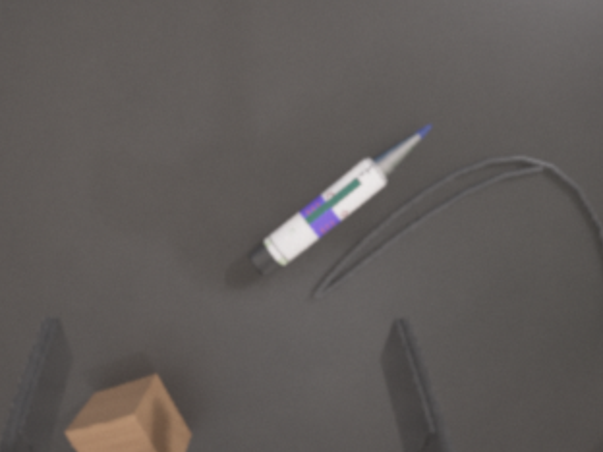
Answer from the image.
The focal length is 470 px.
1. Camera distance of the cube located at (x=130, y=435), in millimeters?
192 millimeters.
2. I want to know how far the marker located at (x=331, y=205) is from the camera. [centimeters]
20.3 centimeters.
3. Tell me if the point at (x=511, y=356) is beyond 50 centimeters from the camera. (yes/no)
No.
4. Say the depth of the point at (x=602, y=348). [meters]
0.237 meters.
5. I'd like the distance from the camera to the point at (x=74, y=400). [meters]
0.234 meters.
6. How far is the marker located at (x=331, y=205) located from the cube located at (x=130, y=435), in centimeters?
14.0 centimeters.
